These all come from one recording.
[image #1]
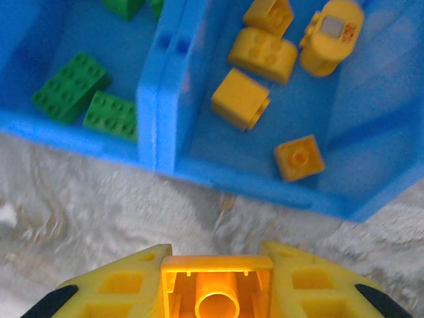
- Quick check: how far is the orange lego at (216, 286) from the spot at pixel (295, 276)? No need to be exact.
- ~0.02 m
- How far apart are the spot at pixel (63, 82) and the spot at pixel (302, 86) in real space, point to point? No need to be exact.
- ~0.22 m
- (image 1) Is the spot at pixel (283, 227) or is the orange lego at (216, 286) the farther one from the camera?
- the spot at pixel (283, 227)
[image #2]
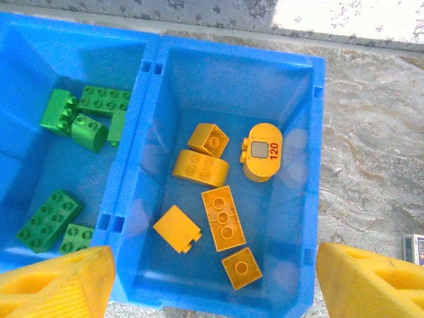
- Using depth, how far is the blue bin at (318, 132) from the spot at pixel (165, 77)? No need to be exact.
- ~0.14 m
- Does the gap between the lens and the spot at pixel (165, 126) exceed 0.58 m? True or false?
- false
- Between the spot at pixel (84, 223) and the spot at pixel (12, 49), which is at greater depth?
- the spot at pixel (84, 223)
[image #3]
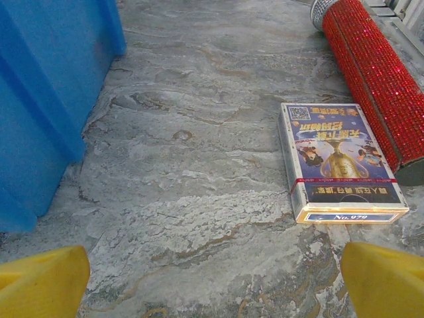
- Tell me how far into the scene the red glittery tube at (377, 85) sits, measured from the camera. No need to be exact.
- ~0.18 m
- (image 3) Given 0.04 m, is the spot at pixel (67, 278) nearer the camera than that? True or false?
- false
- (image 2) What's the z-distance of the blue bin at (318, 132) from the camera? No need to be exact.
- ~0.21 m
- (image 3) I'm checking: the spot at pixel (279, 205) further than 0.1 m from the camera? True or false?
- true
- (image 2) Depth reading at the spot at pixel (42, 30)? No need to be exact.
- ~0.24 m
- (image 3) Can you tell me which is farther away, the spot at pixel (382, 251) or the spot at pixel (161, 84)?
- the spot at pixel (161, 84)
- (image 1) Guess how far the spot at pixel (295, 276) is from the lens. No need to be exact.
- ~0.07 m
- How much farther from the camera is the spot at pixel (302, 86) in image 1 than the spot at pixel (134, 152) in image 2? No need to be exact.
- 0.05 m
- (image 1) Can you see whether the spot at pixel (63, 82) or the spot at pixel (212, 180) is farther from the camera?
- the spot at pixel (63, 82)
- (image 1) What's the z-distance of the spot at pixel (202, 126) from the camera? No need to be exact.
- ~0.25 m
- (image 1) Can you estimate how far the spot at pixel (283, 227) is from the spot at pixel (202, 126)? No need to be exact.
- ~0.12 m
